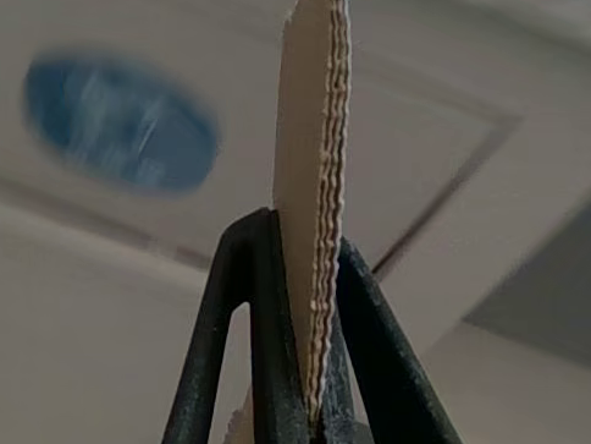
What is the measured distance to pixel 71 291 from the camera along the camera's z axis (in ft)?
1.64

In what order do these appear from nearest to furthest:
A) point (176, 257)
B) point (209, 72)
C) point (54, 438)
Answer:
point (209, 72) < point (176, 257) < point (54, 438)

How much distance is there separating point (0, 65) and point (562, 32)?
0.781 feet

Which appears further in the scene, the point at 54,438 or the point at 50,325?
the point at 54,438

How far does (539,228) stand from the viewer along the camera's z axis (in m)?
0.39

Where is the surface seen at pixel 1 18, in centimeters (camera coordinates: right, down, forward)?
(-12.6, -8.7, 33.3)

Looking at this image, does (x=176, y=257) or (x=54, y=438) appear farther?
(x=54, y=438)

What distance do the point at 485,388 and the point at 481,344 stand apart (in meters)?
0.04

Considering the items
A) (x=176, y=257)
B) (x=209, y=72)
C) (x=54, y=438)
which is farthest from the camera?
(x=54, y=438)

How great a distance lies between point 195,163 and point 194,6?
0.310 feet

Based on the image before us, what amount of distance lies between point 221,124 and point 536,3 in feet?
0.52

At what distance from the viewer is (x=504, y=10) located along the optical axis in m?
0.25

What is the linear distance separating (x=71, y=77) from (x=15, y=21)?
0.04 metres

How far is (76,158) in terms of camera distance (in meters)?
0.40

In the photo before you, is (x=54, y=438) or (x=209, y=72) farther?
(x=54, y=438)

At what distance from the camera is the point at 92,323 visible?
0.52 meters

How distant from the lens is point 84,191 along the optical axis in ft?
1.39

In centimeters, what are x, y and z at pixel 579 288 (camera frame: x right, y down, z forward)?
(20.9, 5.0, 60.6)

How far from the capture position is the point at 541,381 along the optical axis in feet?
2.25

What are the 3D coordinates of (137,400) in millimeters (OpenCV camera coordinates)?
(-126, 141, 609)

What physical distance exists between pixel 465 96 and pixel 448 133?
2.4 centimetres

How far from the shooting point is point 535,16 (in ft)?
0.83

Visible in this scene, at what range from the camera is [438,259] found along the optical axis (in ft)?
1.39
